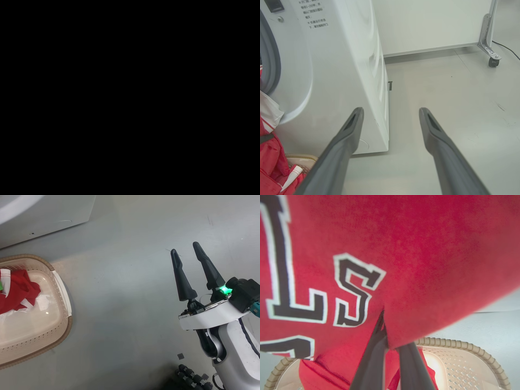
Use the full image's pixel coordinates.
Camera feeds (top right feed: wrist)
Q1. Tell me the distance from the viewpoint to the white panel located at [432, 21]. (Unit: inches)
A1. 29.0

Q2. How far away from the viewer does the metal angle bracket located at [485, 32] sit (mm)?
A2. 775

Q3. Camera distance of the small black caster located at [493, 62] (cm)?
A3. 70.9

